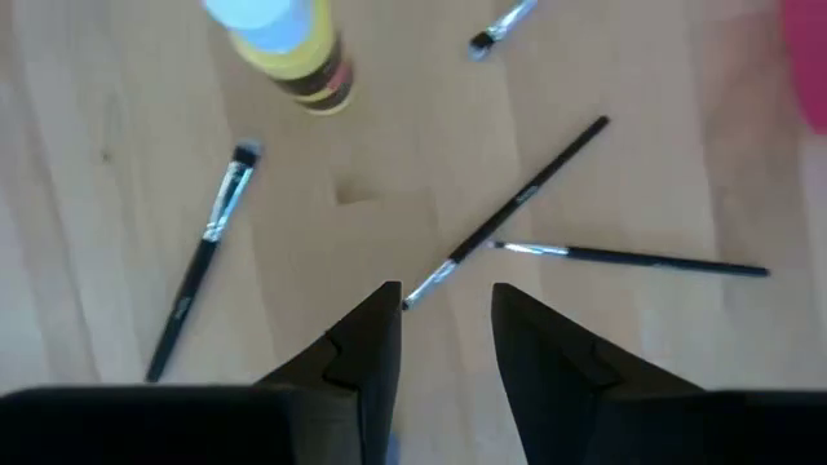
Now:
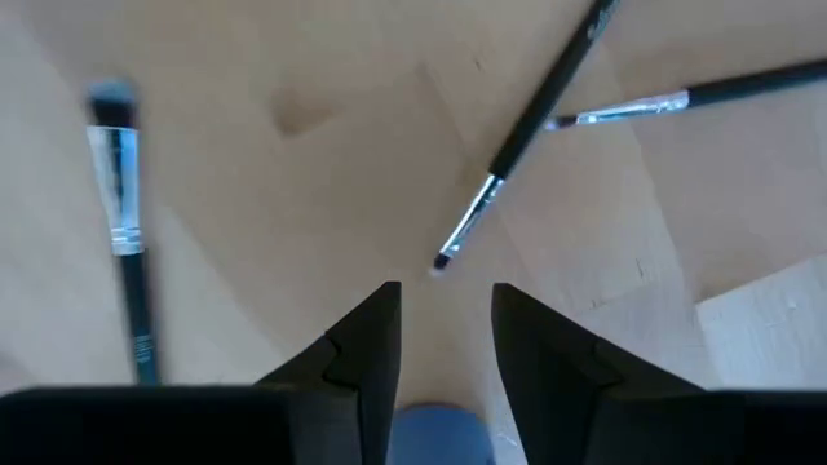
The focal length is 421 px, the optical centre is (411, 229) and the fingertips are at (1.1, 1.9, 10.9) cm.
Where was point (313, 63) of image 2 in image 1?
[369, 168]
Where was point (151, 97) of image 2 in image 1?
[270, 155]
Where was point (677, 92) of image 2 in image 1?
[563, 247]
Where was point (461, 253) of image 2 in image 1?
[417, 305]
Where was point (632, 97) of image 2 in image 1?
[538, 243]
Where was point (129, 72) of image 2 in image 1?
[266, 138]
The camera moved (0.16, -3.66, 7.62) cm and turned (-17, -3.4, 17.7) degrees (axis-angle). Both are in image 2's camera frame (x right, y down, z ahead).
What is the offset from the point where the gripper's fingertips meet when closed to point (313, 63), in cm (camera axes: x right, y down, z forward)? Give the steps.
Match in image 1: (369, 168)
Lens distortion: small
Corrected for the turn = (369, 168) rotated by (17, 3.4, -17.7) degrees = (353, 47)
Disparity in x = 353 - 313 = 40 px
Pixels from centre = 353 - 411 = -58 px
Depth = (focal length * move right - pixels from centre * move ahead) / disparity = (421 * 0.16 - (-58) * 7.62) / 40 = (67.36 - (-441.96)) / 40 = 509.32 / 40 = 12.7 cm
Right of the camera = (x - centre x) * depth / focal length = (313 - 411) * 12.7 / 421 = -3.0 cm
Down from the camera = (y - centre y) * depth / focal length = (63 - 229) * 12.7 / 421 = -5.0 cm
From the fingertips = (right, down, depth) - fingertips = (-3.0, -5.0, 12.7) - (1.1, 1.9, 10.9) = (-4.1, -6.9, 1.8) cm
Would the fingertips close on that exact spot? no
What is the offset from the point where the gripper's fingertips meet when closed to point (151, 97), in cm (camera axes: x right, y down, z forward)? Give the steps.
Match in image 1: (270, 155)
Lens distortion: small
Corrected for the turn = (270, 155) rotated by (17, 3.4, -17.7) degrees = (250, 68)
Disparity in x = 250 - 151 = 99 px
Pixels from centre = 250 - 411 = -161 px
Depth = (focal length * move right - pixels from centre * move ahead) / disparity = (421 * 0.16 - (-161) * 7.62) / 99 = (67.36 - (-1226.82)) / 99 = 1294.18 / 99 = 13.1 cm
Right of the camera = (x - centre x) * depth / focal length = (151 - 411) * 13.1 / 421 = -8.1 cm
Down from the camera = (y - centre y) * depth / focal length = (97 - 229) * 13.1 / 421 = -4.1 cm
From the fingertips = (right, down, depth) - fingertips = (-8.1, -4.1, 13.1) - (1.1, 1.9, 10.9) = (-9.2, -6.0, 2.2) cm
Would the fingertips close on that exact spot? no
